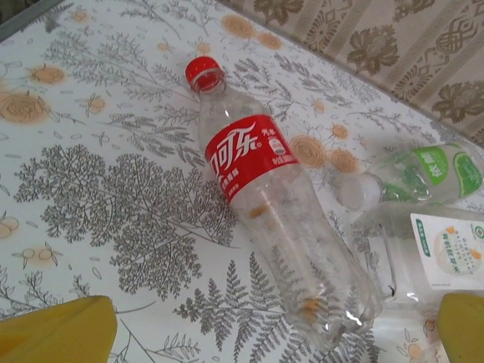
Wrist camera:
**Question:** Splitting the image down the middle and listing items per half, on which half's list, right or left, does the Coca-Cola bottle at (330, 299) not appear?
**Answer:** left

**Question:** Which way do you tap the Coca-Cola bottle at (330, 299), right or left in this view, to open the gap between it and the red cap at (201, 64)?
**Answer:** right

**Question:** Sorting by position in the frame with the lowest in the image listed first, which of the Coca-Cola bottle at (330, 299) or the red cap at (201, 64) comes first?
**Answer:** the Coca-Cola bottle

